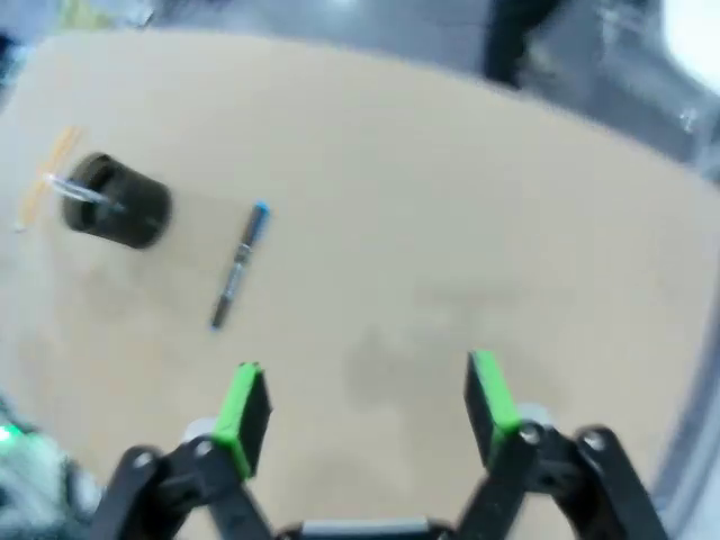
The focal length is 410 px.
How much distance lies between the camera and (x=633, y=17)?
117.1 centimetres

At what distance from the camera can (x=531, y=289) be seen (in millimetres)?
349

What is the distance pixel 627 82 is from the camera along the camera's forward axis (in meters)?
1.156

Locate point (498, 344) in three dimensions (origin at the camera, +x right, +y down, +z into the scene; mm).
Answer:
(123, 60, 348)

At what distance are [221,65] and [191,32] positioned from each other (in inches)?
3.71

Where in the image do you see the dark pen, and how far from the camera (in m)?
[237, 267], 0.383 m

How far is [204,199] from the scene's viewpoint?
40.7 centimetres

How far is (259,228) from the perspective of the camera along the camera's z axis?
389mm

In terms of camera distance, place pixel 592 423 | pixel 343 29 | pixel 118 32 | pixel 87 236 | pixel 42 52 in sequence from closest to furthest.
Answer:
1. pixel 592 423
2. pixel 87 236
3. pixel 118 32
4. pixel 42 52
5. pixel 343 29

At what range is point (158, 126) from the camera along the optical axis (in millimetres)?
429

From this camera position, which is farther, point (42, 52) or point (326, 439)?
point (42, 52)

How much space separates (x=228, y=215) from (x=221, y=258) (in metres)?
0.045

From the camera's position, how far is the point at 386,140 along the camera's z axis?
1.266 ft

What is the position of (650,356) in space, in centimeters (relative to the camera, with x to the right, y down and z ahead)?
(28.4, 7.6, 32.4)

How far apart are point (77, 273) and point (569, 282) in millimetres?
552

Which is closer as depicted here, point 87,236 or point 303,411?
point 303,411

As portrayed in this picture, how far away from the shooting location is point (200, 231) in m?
0.402

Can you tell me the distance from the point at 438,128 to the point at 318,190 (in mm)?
133
